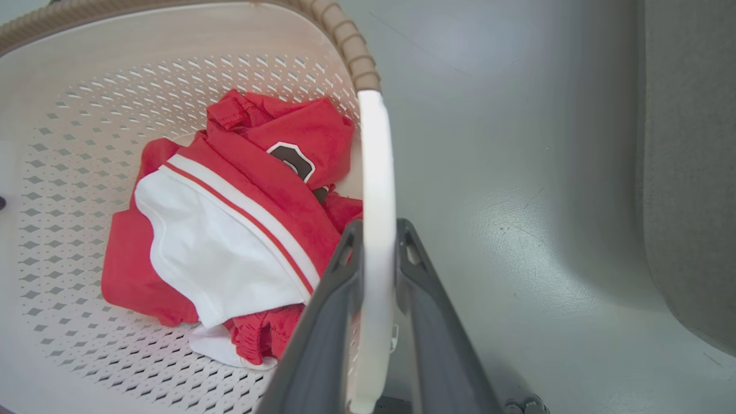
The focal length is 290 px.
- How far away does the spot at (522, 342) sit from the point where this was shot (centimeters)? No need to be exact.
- About 26 cm from the camera.
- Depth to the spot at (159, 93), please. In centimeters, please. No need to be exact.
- Roughly 21 cm from the viewpoint.
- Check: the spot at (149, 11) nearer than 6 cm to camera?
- No.
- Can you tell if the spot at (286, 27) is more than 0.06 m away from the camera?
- Yes.
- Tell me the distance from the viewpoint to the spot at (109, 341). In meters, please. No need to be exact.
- Approximately 0.21 m.
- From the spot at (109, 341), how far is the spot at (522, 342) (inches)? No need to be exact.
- ~13 in
